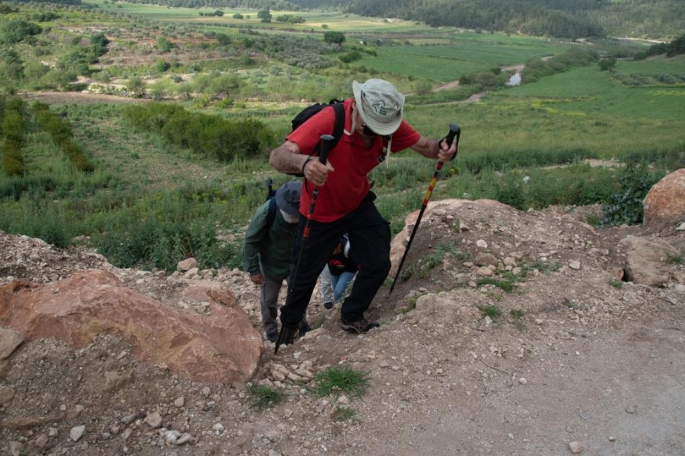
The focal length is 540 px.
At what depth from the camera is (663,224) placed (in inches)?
263

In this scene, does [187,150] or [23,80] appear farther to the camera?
[23,80]

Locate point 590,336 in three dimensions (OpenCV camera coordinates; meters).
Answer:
(2.05, 0.90, 4.50)

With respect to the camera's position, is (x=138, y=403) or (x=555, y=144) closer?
(x=138, y=403)

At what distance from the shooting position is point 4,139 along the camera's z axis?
26500 millimetres

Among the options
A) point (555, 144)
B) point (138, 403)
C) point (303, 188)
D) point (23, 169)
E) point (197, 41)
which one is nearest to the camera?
point (138, 403)

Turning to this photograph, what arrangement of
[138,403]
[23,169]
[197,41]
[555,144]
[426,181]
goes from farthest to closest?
[197,41], [555,144], [23,169], [426,181], [138,403]

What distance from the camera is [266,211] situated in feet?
15.9

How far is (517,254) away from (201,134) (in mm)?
23037

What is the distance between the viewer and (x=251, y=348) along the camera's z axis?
414 centimetres

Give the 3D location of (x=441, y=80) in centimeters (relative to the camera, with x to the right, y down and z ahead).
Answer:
(1283, -1912, 7038)

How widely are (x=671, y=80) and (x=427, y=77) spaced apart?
27368mm

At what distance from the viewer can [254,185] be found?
57.9 feet

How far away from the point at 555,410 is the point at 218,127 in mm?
25208

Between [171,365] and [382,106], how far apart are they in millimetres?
2298

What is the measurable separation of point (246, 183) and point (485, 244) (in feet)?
42.8

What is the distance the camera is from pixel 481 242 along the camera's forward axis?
5.87 metres

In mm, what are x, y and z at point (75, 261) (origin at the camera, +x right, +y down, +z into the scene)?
(-2627, 326, 5367)

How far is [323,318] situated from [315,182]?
2558 millimetres

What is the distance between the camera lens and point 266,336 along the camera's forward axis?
5.52 metres

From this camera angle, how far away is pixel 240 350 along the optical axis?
4.04 m

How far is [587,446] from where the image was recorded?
338 centimetres

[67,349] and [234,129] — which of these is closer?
[67,349]
